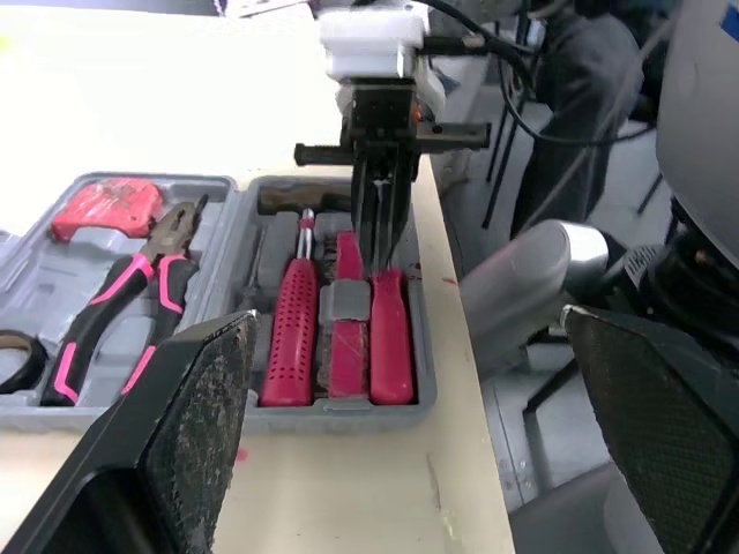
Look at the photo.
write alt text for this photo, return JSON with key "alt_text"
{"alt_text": "Wrist camera view of a grey tool case with pink-handled tools on a pale table, with black gripper fingers in the foreground"}
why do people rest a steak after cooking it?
Resting lets the juices settle back into the meat so less runs out when you cut it.
Estimate how far from the lens the point at [345, 301] is. Give it in inches. Roughly is fine.
10 in from the camera.
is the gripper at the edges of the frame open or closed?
it's open
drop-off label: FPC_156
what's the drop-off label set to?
The drop-off label is FPC_156.
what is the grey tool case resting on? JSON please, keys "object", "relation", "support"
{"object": "grey tool case", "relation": "on", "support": "pale table"}
